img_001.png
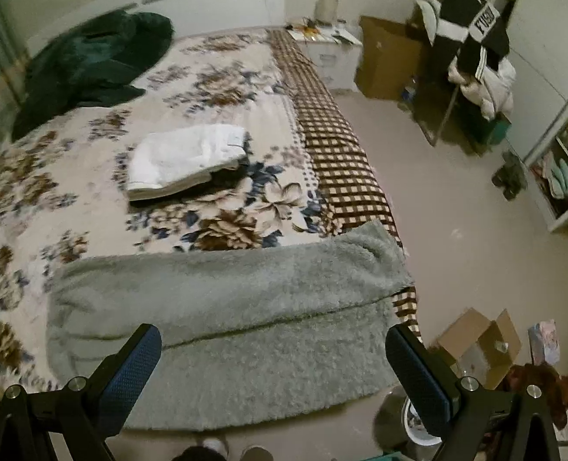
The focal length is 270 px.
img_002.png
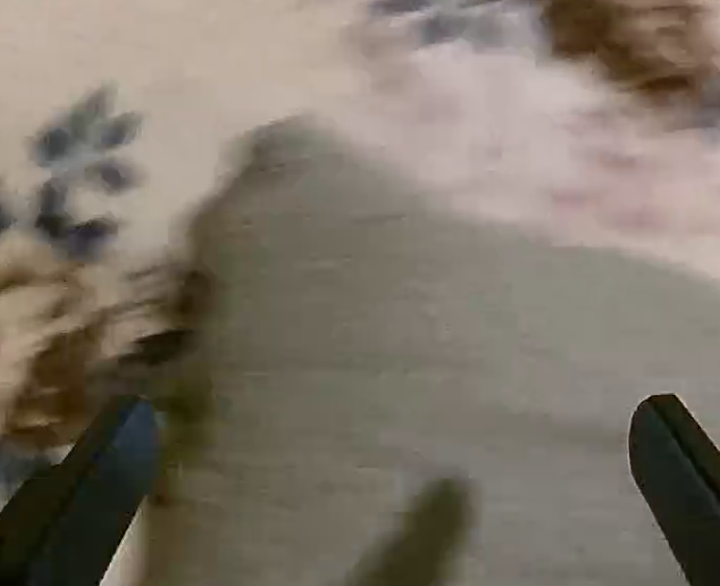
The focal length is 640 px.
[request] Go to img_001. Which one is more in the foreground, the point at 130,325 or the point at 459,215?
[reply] Of the point at 459,215 and the point at 130,325, the one nearer the lens is the point at 130,325.
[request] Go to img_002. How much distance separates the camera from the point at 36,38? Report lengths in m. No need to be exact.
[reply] The depth of the point at 36,38 is 0.19 m.
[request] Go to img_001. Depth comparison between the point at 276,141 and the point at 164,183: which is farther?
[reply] Seen from the camera, of the point at 276,141 and the point at 164,183 the further one is the point at 276,141.
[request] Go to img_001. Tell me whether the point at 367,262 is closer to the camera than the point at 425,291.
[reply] yes
